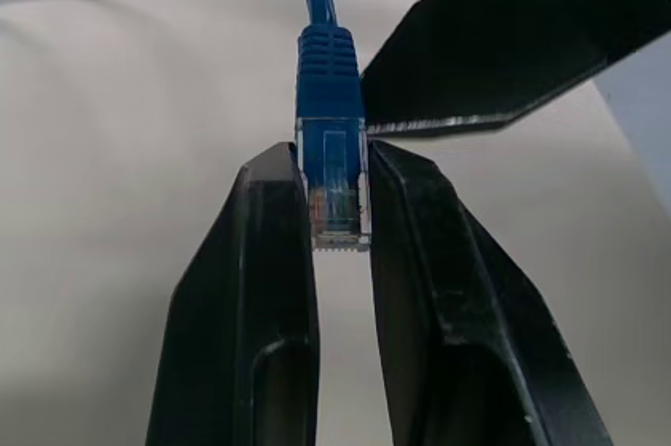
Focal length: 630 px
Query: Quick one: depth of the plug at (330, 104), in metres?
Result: around 0.103 metres
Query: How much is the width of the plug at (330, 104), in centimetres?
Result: around 1.1 centimetres
